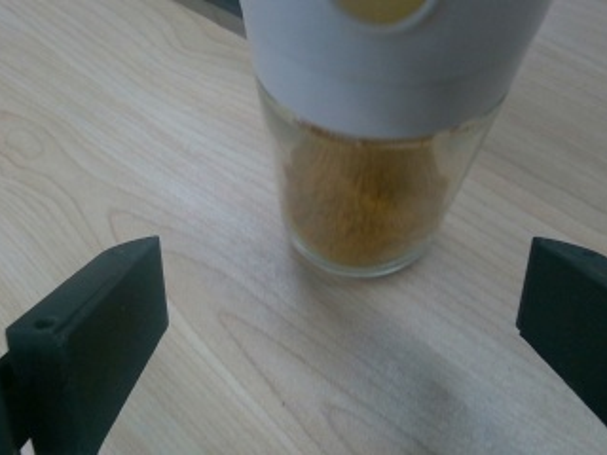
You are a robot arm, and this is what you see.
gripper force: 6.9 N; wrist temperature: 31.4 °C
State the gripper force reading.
6.9 N
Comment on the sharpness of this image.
The image is somewhat soft and grainy, with little fine detail.
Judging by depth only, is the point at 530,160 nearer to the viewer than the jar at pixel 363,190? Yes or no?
no
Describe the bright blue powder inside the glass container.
The powder in the glass container is orange-brown, not bright blue.
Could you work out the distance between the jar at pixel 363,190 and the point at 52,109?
0.160 m
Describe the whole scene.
A clear glass container with a pale grey or white top stands on a light wood-grain surface, holding an orange-brown powder. Two dark gripper fingers reach in from the left and right edges of the view. Part of a dark object is visible at the top edge.
